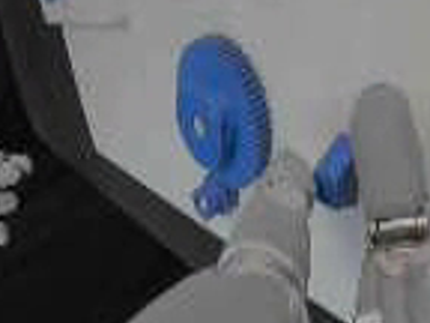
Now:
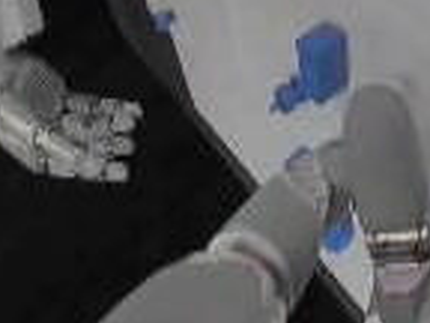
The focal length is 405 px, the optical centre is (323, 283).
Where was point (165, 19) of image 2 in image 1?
out of view
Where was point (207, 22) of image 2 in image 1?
out of view
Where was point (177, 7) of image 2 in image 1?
out of view
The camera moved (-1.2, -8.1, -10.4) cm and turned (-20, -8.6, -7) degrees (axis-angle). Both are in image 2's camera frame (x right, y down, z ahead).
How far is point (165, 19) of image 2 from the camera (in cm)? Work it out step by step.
Same point in image 1: out of view, so can't triangulate
Depth by eye ≈ 25.9 cm
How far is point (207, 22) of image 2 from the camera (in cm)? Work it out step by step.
Same point in image 1: out of view, so can't triangulate
Depth by eye ≈ 24.8 cm
